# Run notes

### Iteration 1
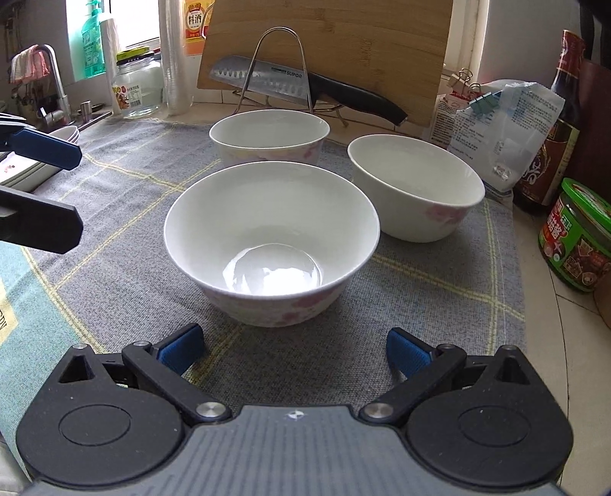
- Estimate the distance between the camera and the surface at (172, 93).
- Approx. 41.7 centimetres.
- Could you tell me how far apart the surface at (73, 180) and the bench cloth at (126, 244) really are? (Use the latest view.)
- Approx. 20.5 centimetres.
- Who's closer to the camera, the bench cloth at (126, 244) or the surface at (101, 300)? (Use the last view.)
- The surface at (101, 300).

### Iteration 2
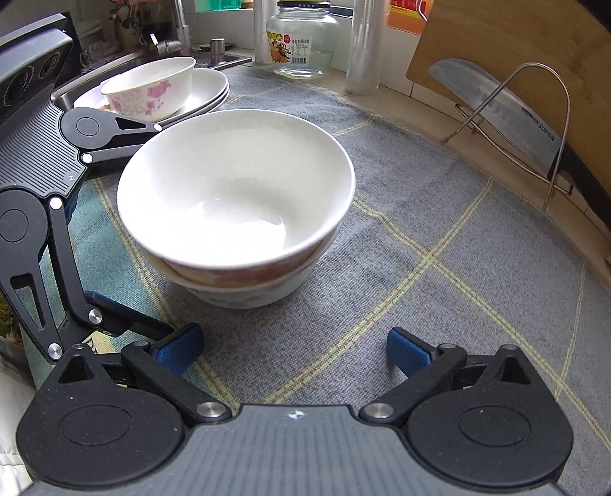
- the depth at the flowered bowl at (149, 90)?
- Approx. 20.7 centimetres.
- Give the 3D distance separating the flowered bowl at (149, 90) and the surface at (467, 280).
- Approx. 31.4 centimetres.
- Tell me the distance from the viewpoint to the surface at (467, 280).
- Approx. 17.5 centimetres.
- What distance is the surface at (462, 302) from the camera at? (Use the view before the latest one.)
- Approx. 17.1 centimetres.
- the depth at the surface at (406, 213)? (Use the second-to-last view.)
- Approx. 16.9 centimetres.
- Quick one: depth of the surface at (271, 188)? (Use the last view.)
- Approx. 15.5 centimetres.
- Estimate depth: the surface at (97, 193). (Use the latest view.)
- Approx. 21.7 centimetres.
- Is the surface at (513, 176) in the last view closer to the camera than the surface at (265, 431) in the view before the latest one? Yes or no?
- No.
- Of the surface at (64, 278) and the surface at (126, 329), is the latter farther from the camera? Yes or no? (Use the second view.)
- Yes.
